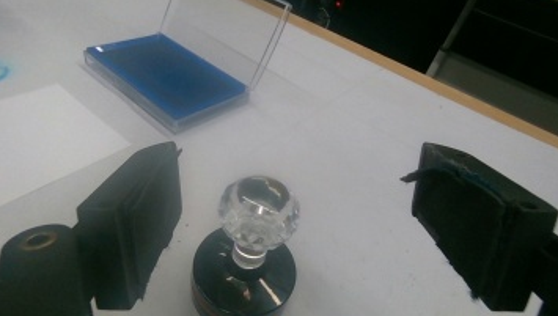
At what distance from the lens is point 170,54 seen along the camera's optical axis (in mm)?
342

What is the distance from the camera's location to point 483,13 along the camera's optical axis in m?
1.443

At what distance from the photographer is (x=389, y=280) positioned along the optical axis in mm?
213

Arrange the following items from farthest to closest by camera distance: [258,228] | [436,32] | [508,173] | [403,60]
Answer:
1. [403,60]
2. [436,32]
3. [508,173]
4. [258,228]

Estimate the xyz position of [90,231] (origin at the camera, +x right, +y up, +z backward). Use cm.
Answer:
(-3.6, -1.4, -6.4)

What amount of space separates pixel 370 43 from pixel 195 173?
6.214ft

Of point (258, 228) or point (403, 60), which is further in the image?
point (403, 60)

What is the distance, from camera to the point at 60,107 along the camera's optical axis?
0.870ft

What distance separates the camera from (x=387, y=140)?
1.093ft

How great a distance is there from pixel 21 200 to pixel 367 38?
198.3 cm

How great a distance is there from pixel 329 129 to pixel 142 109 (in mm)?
169

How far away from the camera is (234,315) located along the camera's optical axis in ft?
0.503

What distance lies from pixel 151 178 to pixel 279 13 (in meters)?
0.266

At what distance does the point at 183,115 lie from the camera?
0.268m

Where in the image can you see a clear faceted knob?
(252, 255)

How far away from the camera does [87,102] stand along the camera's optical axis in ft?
0.908

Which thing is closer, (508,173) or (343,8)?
(508,173)

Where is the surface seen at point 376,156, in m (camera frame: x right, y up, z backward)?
(0.087, 0.001, -0.309)
